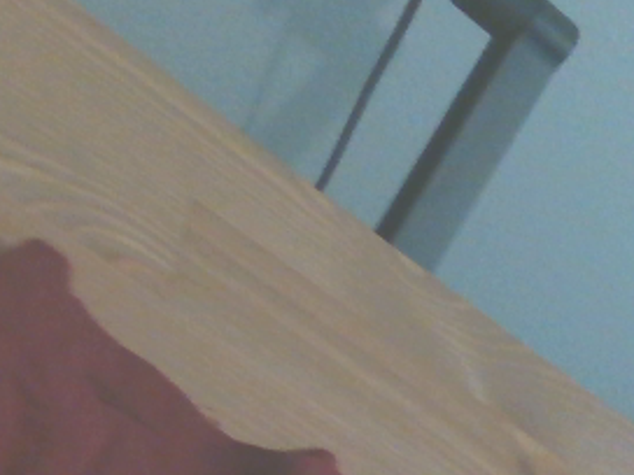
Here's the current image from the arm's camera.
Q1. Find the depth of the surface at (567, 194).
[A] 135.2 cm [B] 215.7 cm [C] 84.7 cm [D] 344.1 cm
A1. C

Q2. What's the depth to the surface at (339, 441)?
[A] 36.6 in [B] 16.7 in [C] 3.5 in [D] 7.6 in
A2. B

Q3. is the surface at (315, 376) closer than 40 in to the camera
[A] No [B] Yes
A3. B

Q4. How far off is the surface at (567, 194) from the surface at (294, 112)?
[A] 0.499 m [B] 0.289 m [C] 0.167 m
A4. C

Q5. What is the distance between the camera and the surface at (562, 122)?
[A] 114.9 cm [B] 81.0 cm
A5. B

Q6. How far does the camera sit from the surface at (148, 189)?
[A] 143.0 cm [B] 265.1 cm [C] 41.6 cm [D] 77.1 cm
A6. C

